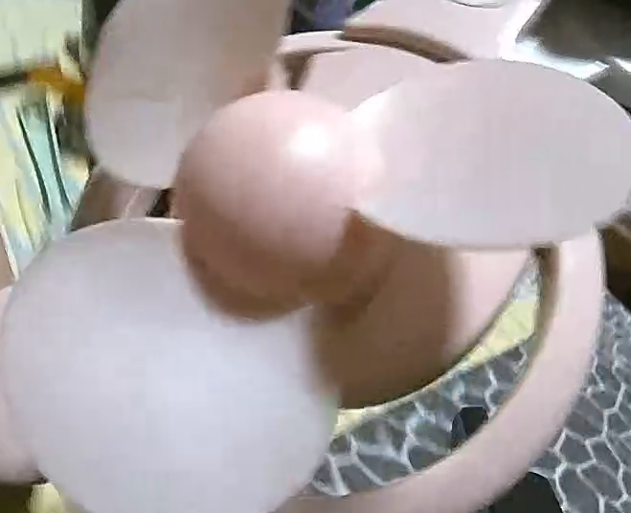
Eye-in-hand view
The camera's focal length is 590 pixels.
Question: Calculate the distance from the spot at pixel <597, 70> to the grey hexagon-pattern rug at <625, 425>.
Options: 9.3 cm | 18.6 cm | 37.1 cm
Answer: 37.1 cm

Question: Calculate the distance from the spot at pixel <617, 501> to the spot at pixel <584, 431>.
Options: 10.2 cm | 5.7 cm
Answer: 5.7 cm

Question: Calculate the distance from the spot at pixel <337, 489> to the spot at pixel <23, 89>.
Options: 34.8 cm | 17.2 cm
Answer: 34.8 cm

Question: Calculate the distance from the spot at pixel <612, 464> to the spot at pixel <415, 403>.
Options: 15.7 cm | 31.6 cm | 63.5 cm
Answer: 15.7 cm

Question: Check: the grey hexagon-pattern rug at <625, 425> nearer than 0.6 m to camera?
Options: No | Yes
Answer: Yes

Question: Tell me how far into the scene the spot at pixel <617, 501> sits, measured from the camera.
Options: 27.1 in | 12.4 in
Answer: 12.4 in

